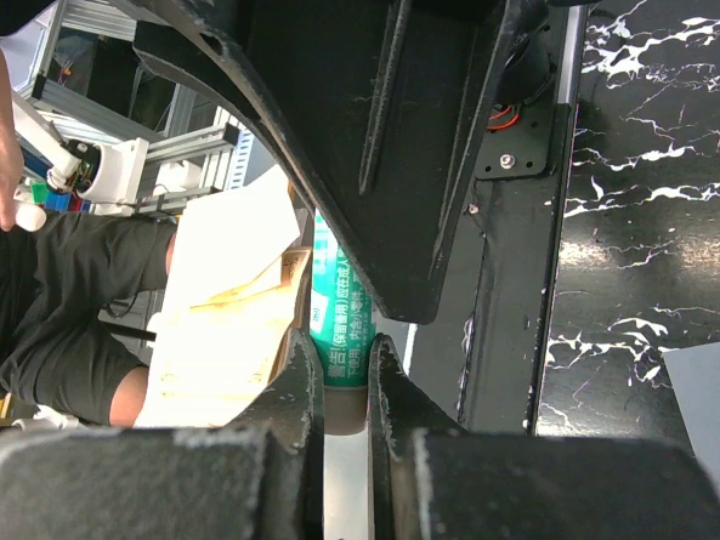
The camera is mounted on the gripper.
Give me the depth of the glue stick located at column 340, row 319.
5.1 inches

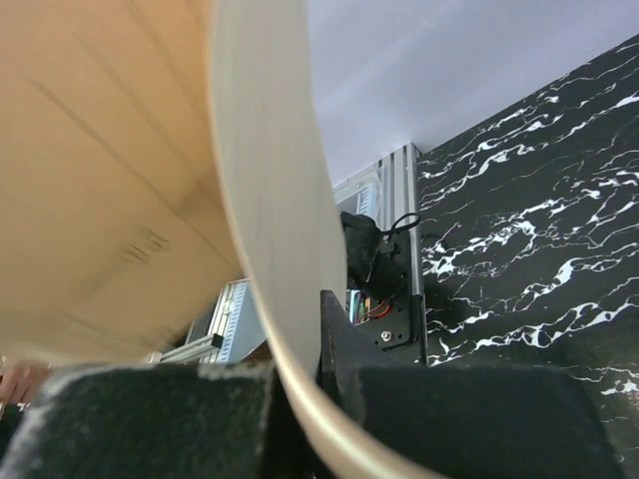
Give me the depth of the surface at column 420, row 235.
24.0 inches

